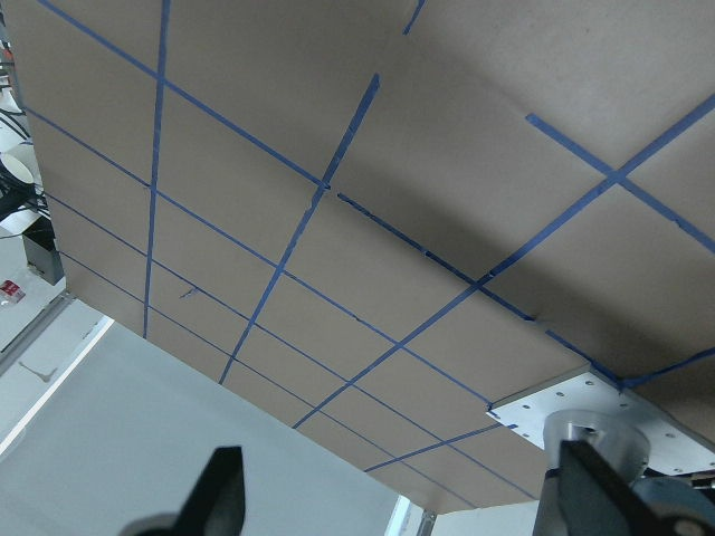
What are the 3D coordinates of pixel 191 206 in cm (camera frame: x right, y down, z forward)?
(-26.3, -10.0, 81.6)

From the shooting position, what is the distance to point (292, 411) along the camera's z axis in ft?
4.41

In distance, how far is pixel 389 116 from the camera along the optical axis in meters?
0.54

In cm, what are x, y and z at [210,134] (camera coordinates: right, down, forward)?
(-19.2, -17.5, 67.2)

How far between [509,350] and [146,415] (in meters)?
2.03

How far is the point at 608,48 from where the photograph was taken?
0.41 meters

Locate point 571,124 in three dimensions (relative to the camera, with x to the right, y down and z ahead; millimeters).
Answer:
(190, -130, 465)

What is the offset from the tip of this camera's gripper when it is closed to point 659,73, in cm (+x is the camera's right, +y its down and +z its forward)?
(22.3, -21.2, 24.5)

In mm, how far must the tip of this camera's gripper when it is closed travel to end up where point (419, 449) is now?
1083

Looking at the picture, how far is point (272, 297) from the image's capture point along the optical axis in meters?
0.93

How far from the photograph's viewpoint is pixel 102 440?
222.4 centimetres

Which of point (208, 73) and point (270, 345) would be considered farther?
point (270, 345)

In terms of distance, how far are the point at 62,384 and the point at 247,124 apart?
82.63 inches

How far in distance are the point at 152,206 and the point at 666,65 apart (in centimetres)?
74.5

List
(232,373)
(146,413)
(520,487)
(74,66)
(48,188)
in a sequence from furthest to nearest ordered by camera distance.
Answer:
(146,413), (232,373), (520,487), (48,188), (74,66)

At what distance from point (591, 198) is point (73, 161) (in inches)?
31.01

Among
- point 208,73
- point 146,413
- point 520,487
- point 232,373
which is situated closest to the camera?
point 208,73

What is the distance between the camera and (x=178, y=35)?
1.875 feet

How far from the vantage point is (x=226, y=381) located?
1372mm

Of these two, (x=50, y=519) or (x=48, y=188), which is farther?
(x=50, y=519)

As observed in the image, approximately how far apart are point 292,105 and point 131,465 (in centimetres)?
213.4

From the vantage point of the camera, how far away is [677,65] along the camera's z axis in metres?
0.40

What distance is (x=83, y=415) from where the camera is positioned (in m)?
2.24

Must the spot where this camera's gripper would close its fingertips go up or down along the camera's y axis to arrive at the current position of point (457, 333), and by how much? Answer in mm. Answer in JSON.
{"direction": "down", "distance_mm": 38}

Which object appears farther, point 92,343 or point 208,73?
point 92,343

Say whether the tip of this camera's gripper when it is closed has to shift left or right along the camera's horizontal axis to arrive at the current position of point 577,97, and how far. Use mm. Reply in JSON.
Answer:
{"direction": "right", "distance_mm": 176}

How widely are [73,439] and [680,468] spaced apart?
7.360 ft
